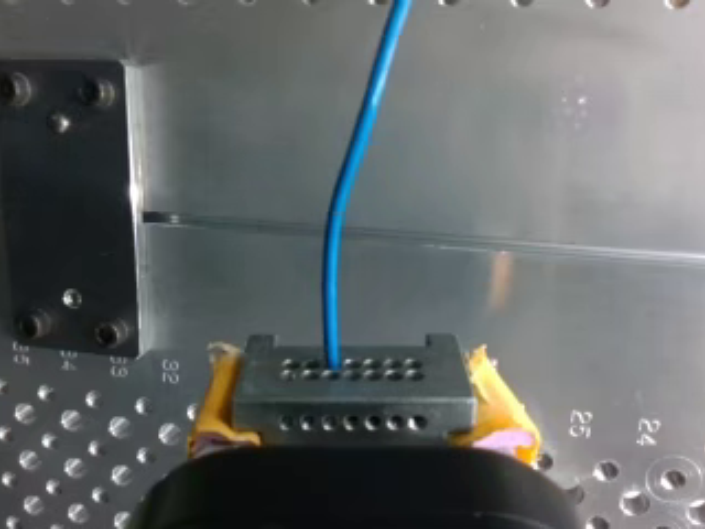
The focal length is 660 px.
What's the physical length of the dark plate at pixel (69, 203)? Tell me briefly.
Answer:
About 9.7 cm, I think.
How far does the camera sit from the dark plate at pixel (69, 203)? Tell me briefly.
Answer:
Maybe 22.5 cm.
